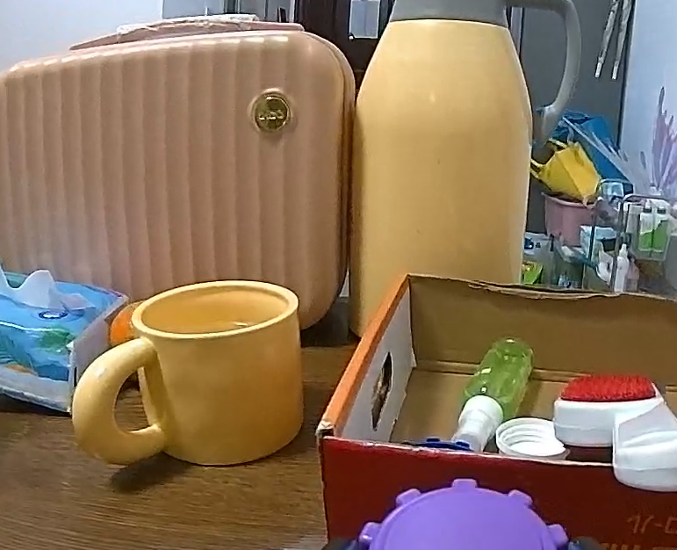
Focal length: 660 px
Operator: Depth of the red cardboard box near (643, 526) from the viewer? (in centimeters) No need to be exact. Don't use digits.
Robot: Twenty-one centimetres.
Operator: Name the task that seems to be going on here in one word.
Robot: Tidying
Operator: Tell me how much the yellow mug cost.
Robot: I can't tell what the mug cost from a photo.
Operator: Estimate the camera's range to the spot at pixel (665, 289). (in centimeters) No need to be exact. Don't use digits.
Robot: One hundred ninety-four centimetres.
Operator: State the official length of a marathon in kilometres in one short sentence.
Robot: A marathon is 42.195 kilometres long.
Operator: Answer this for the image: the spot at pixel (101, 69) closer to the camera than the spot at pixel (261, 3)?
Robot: Yes.
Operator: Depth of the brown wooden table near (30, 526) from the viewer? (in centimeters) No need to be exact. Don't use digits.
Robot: Twenty-nine centimetres.
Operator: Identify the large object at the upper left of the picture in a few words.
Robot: A pink ribbed suitcase
